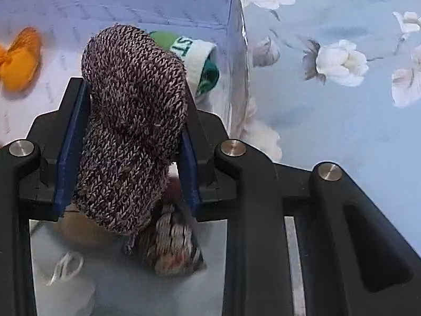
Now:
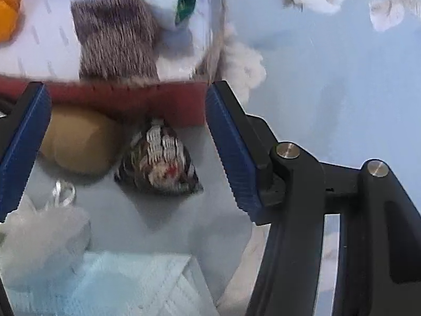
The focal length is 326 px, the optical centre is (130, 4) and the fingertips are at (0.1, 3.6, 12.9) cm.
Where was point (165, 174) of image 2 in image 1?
[171, 264]
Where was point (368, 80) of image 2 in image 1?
[382, 161]
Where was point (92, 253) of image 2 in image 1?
out of view
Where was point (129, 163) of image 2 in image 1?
[137, 245]
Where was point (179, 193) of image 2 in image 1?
[183, 274]
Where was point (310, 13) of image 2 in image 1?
[332, 85]
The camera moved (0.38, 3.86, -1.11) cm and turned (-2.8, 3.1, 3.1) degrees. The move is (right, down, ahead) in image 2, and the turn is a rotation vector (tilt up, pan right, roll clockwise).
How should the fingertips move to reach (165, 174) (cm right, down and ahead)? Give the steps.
Same point in image 1: (171, 264)
Lens distortion: too large to triangulate
Depth by eye ≈ 13.9 cm
Right of the camera ≈ 1.7 cm
Down from the camera ≈ 8.1 cm
From the fingertips = (right, down, depth) - fingertips = (1.7, 8.1, 13.9) - (0.1, 3.6, 12.9) = (1.6, 4.5, 1.0) cm
Would closing now pinch that exact spot? no
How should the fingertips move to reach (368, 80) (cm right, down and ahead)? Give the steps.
Same point in image 1: (382, 161)
Lens distortion: too large to triangulate
Depth by eye ≈ 18.1 cm
Right of the camera ≈ 16.9 cm
Down from the camera ≈ 5.4 cm
From the fingertips = (right, down, depth) - fingertips = (16.9, 5.4, 18.1) - (0.1, 3.6, 12.9) = (16.8, 1.8, 5.2) cm
Would closing now pinch that exact spot? no
